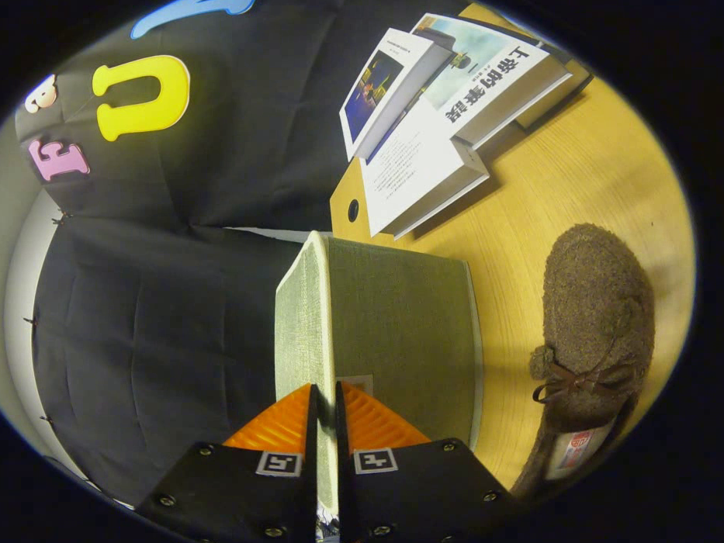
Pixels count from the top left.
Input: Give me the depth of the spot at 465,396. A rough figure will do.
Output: The camera is 20 cm from the spot at 465,396.
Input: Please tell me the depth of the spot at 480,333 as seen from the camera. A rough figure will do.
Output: Approximately 23 cm.
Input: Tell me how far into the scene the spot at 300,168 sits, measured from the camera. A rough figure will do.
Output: I'd estimate 59 cm.
